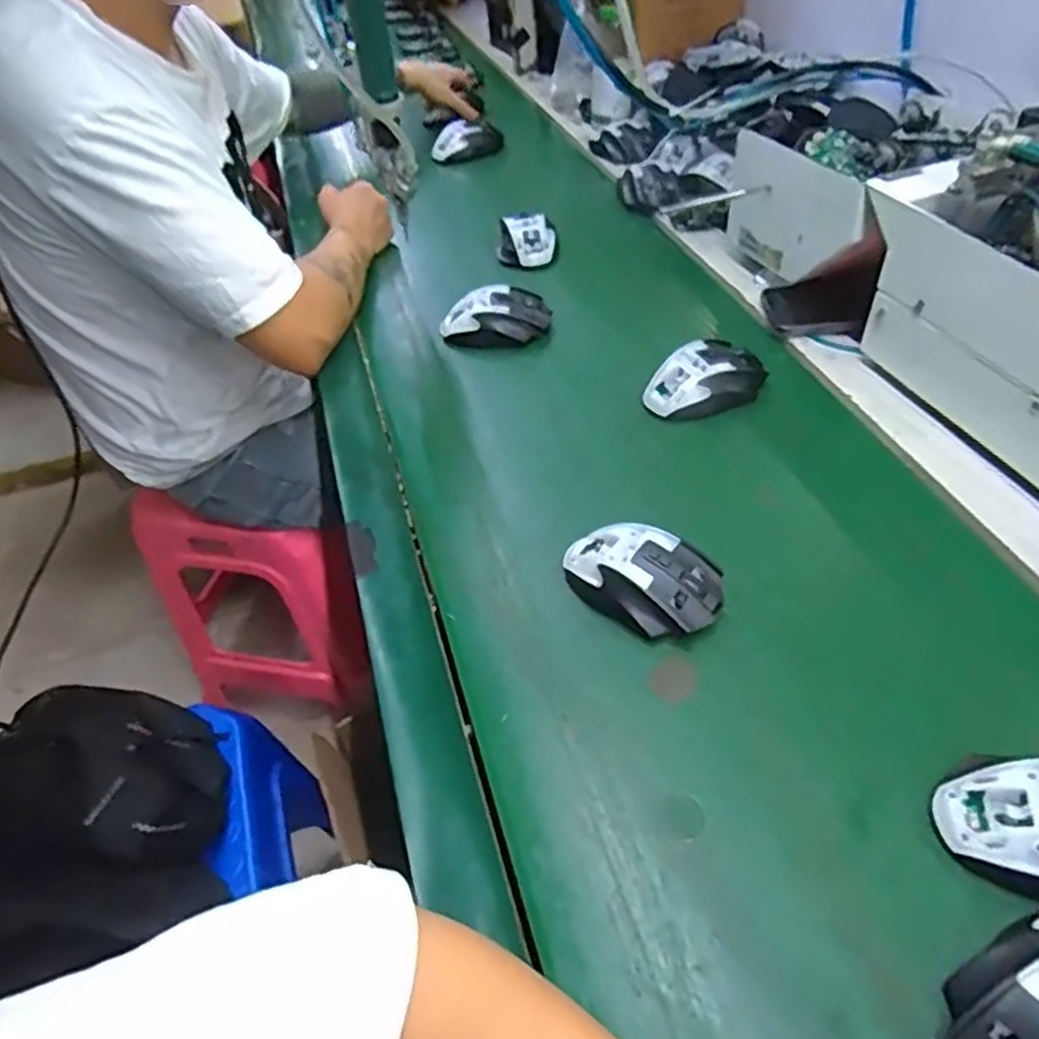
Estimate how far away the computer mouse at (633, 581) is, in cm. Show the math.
Endpoints: (573, 541), (714, 622)
Real size ≈ 11.5 cm
Size in pixels = √((714 - 573)² + (622 - 541)²) = 163 px
Focal length ≈ 740 px
Distance from the camera = focal length × real size / size in pixels = 740 × 11.5 / 163 = 52.2 cm
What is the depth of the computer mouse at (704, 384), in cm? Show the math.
Endpoints: (642, 404), (762, 363)
Real size ≈ 11.9 cm
Size in pixels = √((762 - 642)² + (404 - 363)²) = 127 px
Distance from the camera = focal length × real size / size in pixels = 740 × 11.9 / 127 = 69.3 cm
